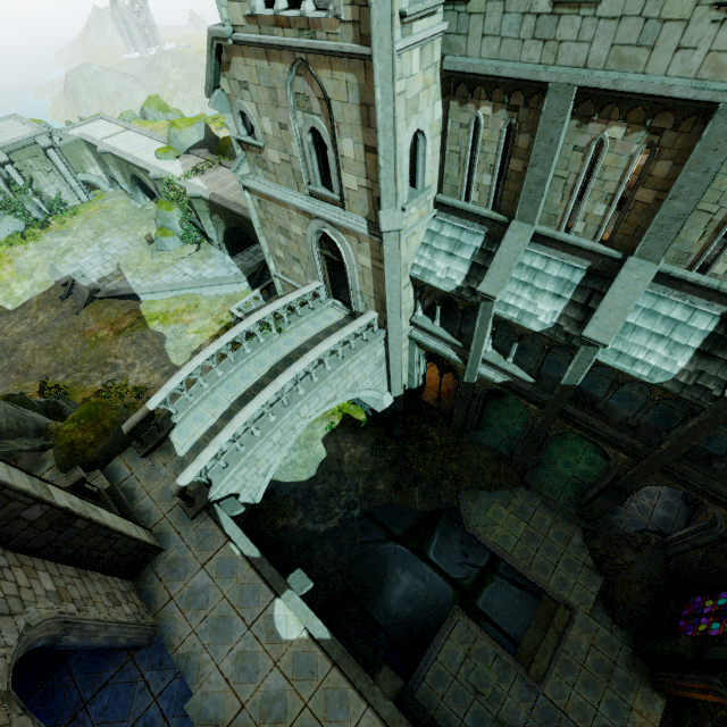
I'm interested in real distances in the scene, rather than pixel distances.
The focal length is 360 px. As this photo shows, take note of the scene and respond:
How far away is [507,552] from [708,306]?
11.5 m

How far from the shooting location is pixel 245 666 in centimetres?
880

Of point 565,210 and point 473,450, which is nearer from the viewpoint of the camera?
point 565,210

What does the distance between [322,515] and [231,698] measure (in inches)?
330

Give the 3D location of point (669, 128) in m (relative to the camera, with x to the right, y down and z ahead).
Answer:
(6.36, -4.87, 7.55)

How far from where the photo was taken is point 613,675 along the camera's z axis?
41.5 feet

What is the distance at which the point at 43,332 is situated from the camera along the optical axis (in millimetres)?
25812

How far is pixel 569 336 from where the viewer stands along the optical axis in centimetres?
1077

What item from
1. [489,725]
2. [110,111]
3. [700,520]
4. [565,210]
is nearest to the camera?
[565,210]

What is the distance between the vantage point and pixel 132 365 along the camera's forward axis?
23.6 m

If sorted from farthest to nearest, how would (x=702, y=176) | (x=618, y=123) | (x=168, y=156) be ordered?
1. (x=168, y=156)
2. (x=618, y=123)
3. (x=702, y=176)

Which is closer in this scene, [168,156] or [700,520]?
[700,520]

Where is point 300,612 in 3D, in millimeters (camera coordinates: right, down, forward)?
(-1627, 6436, 9383)

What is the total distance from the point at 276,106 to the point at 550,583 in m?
19.8

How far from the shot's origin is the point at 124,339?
24938 millimetres

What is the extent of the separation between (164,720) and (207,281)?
78.0ft

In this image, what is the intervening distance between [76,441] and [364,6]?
48.2 ft

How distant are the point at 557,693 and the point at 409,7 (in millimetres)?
20326

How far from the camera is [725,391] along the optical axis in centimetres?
843

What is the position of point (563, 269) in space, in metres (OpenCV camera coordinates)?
(5.90, -2.76, 10.70)

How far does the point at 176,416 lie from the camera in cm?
1285

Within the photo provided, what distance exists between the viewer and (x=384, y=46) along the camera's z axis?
7.82 m

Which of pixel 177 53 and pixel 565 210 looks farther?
pixel 177 53
